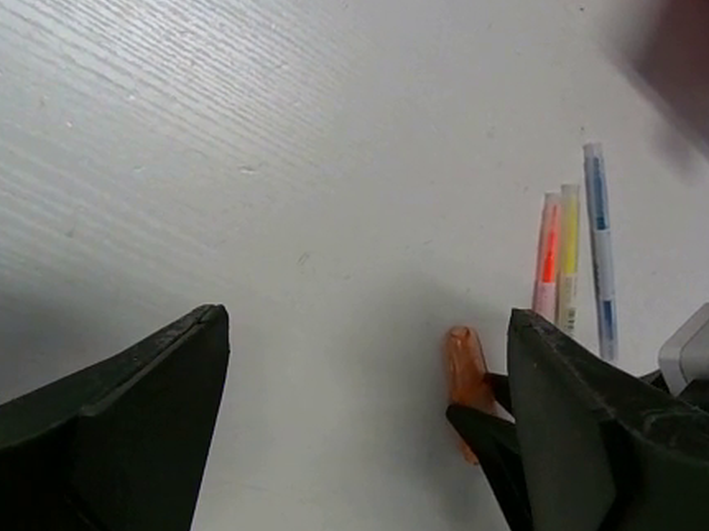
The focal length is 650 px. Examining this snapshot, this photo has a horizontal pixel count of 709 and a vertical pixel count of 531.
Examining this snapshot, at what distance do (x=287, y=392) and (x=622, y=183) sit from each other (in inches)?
9.72

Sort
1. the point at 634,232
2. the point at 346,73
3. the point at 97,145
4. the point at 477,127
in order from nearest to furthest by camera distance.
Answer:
the point at 97,145 → the point at 346,73 → the point at 477,127 → the point at 634,232

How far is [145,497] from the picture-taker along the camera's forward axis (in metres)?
0.104

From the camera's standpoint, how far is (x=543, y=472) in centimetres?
11.2

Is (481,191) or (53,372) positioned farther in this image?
(481,191)

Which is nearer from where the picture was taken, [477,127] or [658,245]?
[477,127]

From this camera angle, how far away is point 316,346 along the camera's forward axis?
1.028 ft

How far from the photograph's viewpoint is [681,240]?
1.453 ft

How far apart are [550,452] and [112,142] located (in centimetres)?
20.6

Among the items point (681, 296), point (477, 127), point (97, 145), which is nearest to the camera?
point (97, 145)

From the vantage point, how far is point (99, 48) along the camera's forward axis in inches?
9.45

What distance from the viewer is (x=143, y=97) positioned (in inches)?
9.90

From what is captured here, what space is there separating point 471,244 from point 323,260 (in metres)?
0.089

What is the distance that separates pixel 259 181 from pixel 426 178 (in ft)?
0.292

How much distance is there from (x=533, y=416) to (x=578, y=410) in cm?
3.0

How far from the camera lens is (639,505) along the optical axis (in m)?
0.069

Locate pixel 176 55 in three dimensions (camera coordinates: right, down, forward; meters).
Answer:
(-0.069, -0.083, 0.254)

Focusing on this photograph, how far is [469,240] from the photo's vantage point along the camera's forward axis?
0.347 m

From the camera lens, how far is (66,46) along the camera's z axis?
235 millimetres

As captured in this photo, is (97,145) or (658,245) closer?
(97,145)

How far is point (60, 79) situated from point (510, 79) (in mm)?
217

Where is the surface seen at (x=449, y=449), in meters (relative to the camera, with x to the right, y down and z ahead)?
(0.055, 0.106, 0.373)

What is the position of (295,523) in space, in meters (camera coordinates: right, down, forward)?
(-0.029, 0.130, 0.330)
